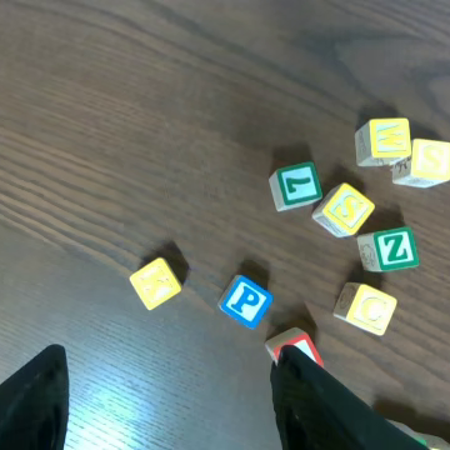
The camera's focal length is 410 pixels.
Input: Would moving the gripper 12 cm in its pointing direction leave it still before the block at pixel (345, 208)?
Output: Yes
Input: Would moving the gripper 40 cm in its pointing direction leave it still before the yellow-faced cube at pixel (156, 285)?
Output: No
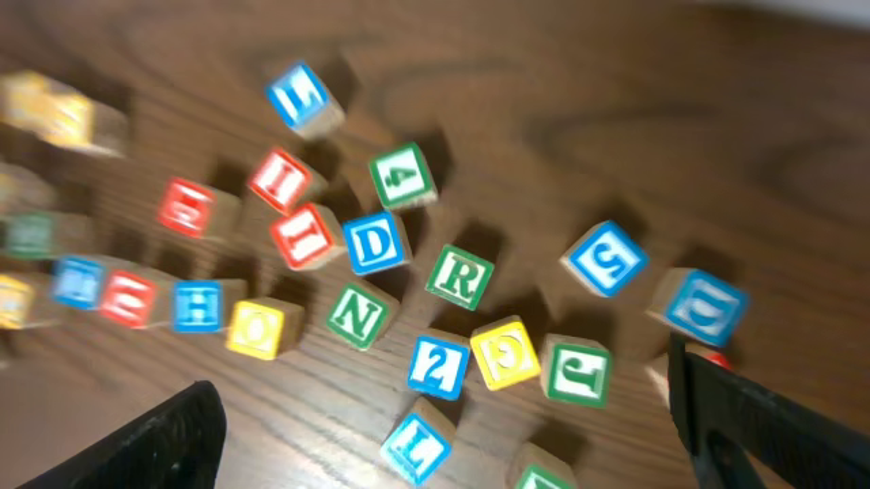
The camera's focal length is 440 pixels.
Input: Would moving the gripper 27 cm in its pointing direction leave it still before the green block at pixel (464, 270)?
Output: No
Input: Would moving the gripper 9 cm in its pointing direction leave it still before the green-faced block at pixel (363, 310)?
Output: Yes
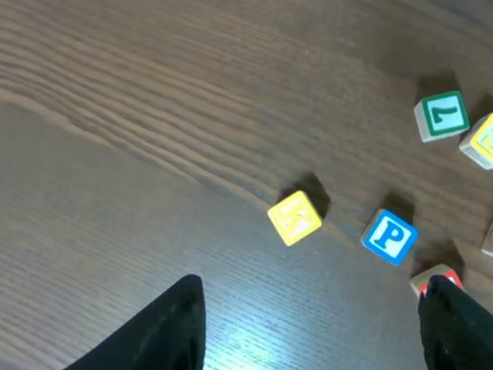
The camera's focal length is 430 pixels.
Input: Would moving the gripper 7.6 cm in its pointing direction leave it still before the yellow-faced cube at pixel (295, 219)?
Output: Yes
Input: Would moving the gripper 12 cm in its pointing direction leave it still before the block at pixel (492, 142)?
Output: Yes
